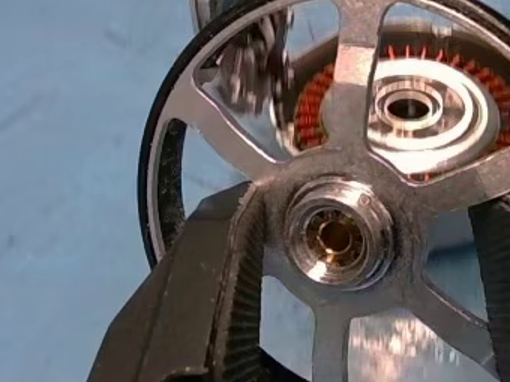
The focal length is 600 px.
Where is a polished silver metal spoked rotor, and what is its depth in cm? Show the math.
Position in the image: (350, 214)
Edge pixels: (247, 12), (492, 373)
Span in pixels = sqrt((492 - 247)^2 + (373 - 12)^2) = 436 px
Real span: about 7.3 cm
Distance from the camera = focal length * real span / span in pixels = 600 * 7.3 / 436 = 10.0 cm
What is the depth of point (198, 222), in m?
0.08
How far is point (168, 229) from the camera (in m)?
0.11
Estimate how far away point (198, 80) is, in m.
0.10
